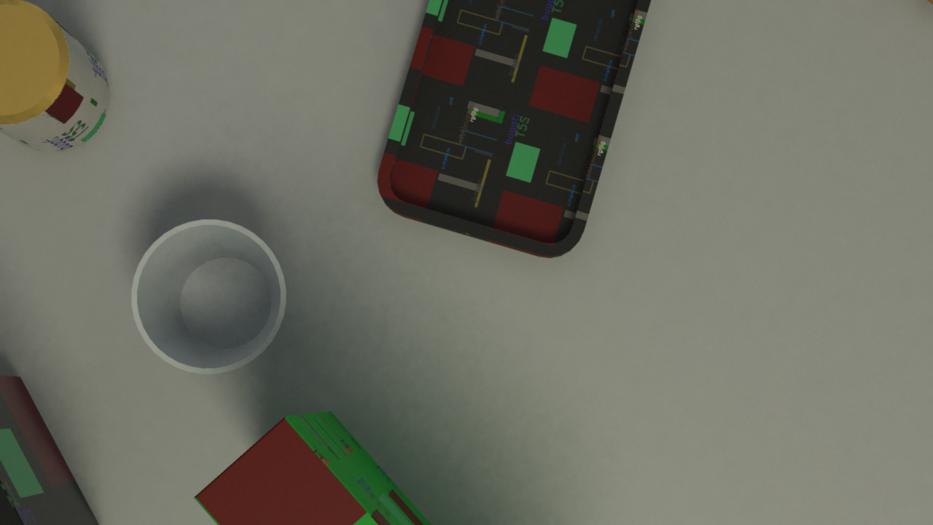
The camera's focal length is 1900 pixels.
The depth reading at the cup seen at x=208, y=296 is 109.1 cm.
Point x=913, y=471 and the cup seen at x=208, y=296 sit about 41.5 cm from each other.
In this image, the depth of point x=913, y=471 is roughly 108.8 cm.
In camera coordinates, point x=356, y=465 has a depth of 94.2 cm.
